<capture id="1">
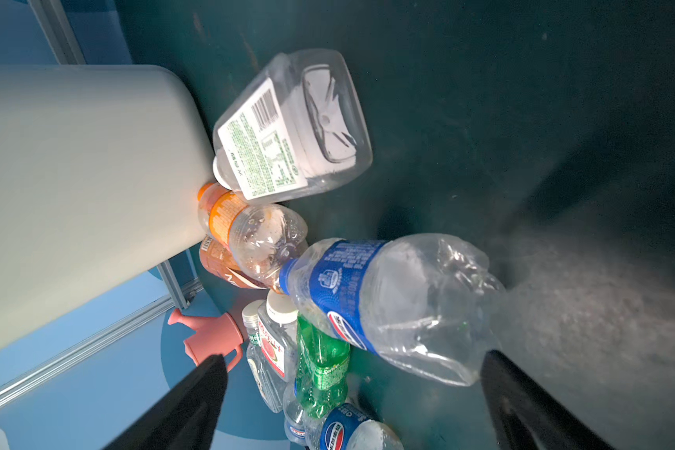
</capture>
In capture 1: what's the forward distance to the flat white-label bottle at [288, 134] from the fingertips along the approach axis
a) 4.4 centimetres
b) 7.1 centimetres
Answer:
b
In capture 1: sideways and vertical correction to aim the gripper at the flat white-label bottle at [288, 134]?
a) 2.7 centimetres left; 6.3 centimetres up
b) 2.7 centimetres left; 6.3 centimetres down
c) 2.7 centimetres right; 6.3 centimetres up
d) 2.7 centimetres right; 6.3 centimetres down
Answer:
a
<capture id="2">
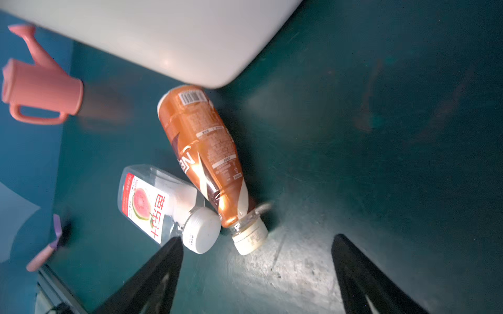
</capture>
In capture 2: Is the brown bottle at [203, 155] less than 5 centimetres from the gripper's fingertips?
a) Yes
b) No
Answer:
b
